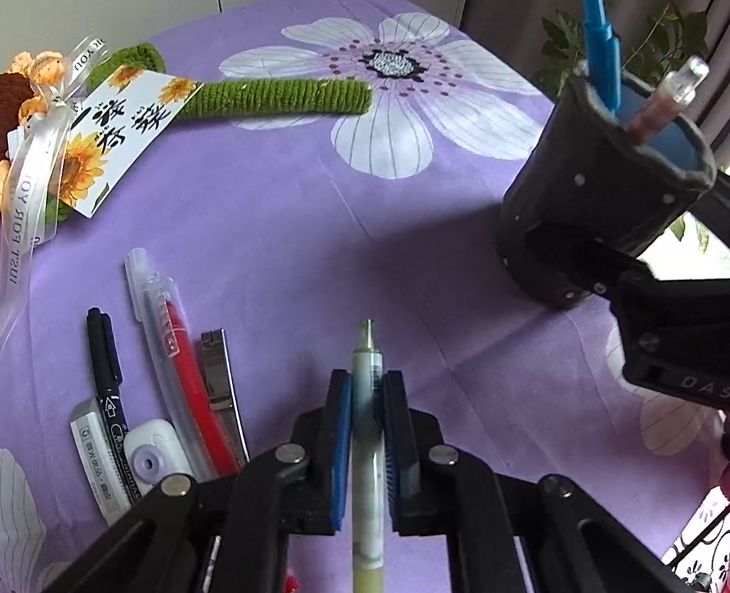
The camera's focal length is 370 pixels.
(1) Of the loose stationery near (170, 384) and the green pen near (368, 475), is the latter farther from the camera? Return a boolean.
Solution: false
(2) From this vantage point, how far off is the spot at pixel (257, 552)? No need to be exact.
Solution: 5 cm
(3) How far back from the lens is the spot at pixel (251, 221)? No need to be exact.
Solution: 18 cm
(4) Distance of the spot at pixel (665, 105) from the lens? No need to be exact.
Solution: 7 cm
